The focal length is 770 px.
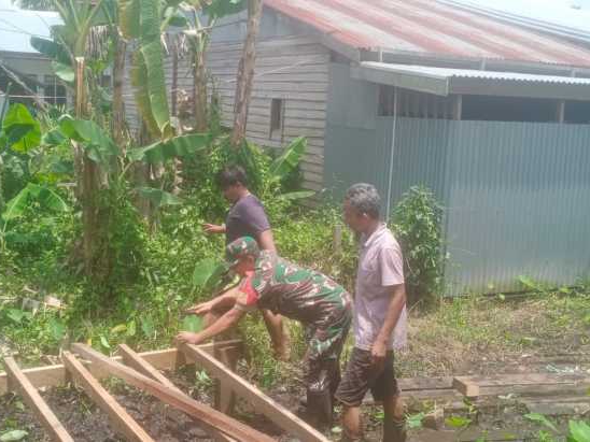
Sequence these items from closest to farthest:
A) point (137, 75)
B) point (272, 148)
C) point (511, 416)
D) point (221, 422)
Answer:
point (221, 422), point (511, 416), point (137, 75), point (272, 148)

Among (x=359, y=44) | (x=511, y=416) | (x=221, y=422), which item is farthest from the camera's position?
(x=359, y=44)

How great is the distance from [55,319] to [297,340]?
2138 mm

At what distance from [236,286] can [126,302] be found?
4.68 feet

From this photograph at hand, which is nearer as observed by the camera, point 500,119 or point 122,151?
point 122,151

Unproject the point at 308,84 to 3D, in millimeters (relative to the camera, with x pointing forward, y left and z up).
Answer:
(10444, -180, 1845)

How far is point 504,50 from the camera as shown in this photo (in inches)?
405

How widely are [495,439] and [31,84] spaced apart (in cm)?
1466

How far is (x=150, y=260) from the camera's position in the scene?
733cm

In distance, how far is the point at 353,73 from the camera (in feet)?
30.1

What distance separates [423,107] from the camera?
30.4ft

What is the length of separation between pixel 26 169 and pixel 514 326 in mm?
6148

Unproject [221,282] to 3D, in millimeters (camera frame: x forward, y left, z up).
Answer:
(7353, 703, -584)

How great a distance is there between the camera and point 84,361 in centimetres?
550

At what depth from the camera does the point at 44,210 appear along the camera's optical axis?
30.0 ft

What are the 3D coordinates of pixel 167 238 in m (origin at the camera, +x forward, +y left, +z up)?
(7.94, 1.32, -0.18)

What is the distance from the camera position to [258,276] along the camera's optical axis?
512 centimetres

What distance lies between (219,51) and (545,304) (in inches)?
278

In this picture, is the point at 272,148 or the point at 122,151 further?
the point at 272,148

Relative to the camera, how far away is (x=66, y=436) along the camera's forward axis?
3898mm

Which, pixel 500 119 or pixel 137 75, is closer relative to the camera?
pixel 137 75

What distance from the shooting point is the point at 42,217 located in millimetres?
8857

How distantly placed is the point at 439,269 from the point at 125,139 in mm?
3630
